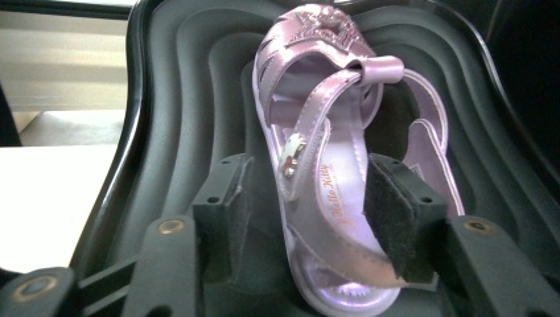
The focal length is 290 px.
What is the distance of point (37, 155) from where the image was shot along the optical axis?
1.206 ft

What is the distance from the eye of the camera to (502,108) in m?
0.203

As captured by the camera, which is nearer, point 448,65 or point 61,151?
point 448,65

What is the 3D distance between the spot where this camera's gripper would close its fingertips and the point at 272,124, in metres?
0.051

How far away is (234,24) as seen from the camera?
214 mm

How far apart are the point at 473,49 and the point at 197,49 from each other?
0.722ft

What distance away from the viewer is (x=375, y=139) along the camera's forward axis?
7.53 inches

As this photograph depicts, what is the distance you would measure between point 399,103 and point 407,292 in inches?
5.08

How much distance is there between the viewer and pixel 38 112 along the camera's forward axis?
1.384m

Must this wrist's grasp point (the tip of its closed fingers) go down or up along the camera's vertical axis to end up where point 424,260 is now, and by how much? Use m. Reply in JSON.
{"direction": "down", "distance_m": 0.018}

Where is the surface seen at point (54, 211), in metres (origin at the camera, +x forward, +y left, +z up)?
(0.295, 0.234, -0.055)

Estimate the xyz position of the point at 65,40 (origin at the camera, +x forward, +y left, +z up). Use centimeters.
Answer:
(111.2, 84.2, 46.4)

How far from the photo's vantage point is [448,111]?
0.209 m

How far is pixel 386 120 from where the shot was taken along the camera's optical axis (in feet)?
0.651

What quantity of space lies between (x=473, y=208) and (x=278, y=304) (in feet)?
0.433

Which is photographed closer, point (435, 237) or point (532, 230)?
point (435, 237)

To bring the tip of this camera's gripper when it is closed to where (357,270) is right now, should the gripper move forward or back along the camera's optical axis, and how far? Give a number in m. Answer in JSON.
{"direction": "back", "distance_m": 0.031}

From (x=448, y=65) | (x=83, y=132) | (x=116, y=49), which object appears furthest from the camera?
(x=83, y=132)

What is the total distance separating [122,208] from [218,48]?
0.124 meters

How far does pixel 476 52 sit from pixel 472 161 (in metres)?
0.104

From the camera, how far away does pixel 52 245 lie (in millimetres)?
264

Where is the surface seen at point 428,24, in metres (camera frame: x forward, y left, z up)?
(0.250, -0.130, 0.118)

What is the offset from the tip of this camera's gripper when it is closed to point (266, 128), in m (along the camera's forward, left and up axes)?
(0.043, 0.017, 0.024)

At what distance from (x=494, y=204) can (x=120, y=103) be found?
5.115ft

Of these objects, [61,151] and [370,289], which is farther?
[61,151]

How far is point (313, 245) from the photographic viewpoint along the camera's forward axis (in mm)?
100

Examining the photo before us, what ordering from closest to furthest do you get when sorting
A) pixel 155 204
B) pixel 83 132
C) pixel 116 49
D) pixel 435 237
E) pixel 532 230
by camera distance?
pixel 435 237 → pixel 155 204 → pixel 532 230 → pixel 116 49 → pixel 83 132
